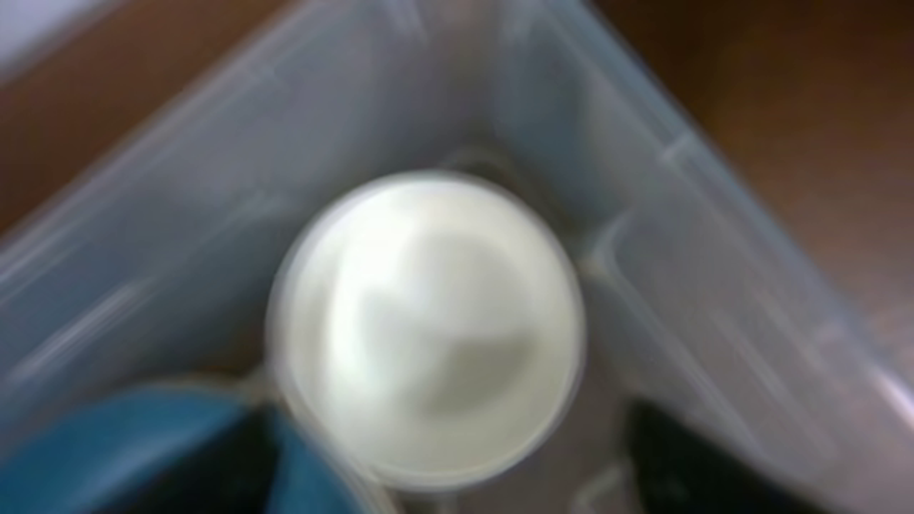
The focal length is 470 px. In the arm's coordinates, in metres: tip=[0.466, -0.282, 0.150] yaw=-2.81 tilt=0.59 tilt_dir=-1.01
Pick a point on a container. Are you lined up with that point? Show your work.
Container: at (376, 87)
Where the gripper would land: (494, 363)
Error right in the picture ≈ -0.068 m
Error up in the picture ≈ 0.147 m
Picture right, in the arm's axes = (cos(yaw), sin(yaw)) = (cos(-2.81), sin(-2.81)) = (-0.946, -0.326)
Picture up, in the arm's axes = (-sin(yaw), cos(yaw)) = (0.326, -0.946)
Move = error right × picture right + error up × picture up = -0.068 × (-0.946, -0.326) + 0.147 × (0.326, -0.946) = (0.112, -0.117) m
Goal = tip + move = (0.466, -0.282) + (0.112, -0.117) = (0.578, -0.399) m
Length of the move = √(0.112² + (-0.117)²) = 0.162 m
Lined up (within 0.02 m)? 0.162 ≥ 0.02, so no
